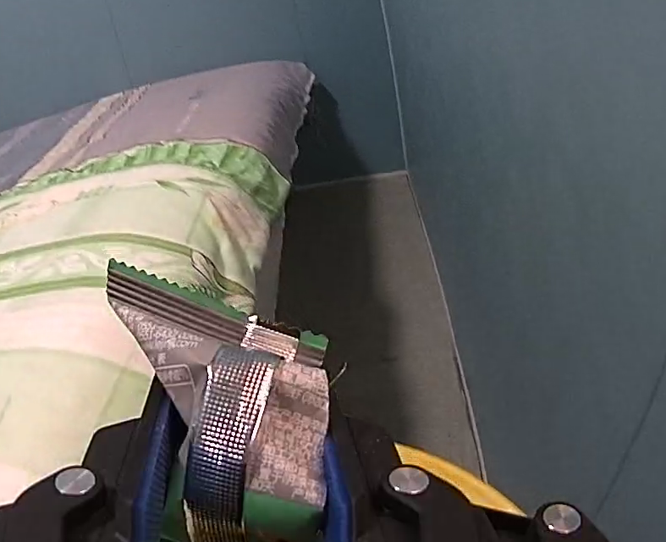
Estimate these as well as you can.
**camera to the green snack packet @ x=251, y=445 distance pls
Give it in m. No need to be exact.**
0.09m

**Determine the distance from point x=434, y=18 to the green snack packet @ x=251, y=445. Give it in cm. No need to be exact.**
83cm

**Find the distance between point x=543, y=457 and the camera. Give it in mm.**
482mm

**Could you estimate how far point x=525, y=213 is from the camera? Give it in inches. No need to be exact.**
20in

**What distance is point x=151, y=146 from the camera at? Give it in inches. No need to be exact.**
35in

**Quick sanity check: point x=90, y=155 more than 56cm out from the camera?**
yes

